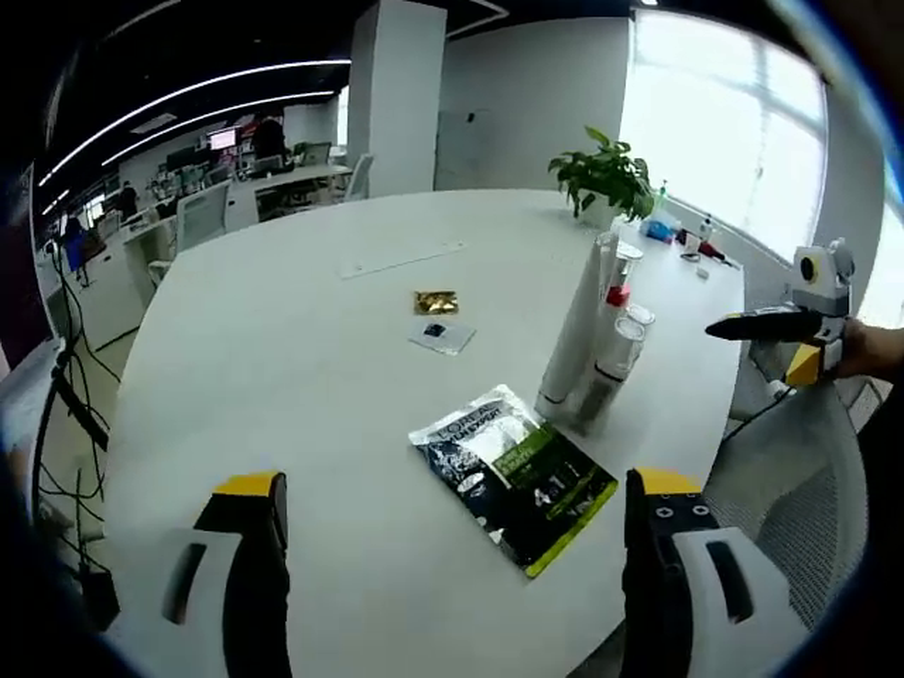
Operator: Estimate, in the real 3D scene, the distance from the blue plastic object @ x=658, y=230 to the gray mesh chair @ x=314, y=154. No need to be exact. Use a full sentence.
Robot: The actual distance between the blue plastic object @ x=658, y=230 and the gray mesh chair @ x=314, y=154 is close to 363 centimeters.
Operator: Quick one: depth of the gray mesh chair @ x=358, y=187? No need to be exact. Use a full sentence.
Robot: In this image, the depth of the gray mesh chair @ x=358, y=187 is roughly 170 centimeters.
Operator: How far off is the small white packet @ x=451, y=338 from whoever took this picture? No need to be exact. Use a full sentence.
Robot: The small white packet @ x=451, y=338 is at a depth of 37 centimeters.
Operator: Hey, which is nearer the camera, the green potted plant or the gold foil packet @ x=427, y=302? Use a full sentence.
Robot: Comparing the green potted plant and the gold foil packet @ x=427, y=302, the smaller distance from the camera belongs to the gold foil packet.
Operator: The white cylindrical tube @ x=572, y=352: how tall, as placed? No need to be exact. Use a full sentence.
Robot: In this pose, the height of the white cylindrical tube @ x=572, y=352 is 18 centimeters.
